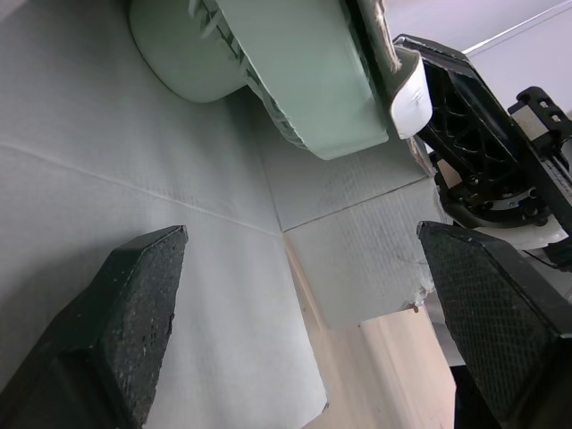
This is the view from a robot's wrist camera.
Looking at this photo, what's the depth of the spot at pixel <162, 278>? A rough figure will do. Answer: 8 cm
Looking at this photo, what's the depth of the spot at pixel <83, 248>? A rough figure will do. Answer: 8 cm
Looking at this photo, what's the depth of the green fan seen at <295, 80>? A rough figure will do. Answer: 8 cm
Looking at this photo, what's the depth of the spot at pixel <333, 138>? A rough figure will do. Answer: 10 cm
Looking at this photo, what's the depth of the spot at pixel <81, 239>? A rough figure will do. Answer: 8 cm
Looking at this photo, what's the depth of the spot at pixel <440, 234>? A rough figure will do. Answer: 9 cm
